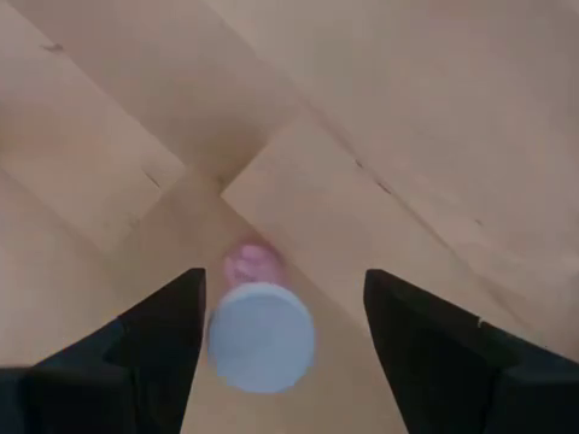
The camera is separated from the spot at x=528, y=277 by 16.9 cm.
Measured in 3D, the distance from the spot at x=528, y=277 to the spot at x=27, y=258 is 19.8 cm.
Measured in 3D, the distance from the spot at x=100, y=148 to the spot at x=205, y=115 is 4.0 cm.
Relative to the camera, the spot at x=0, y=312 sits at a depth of 13.8 cm.
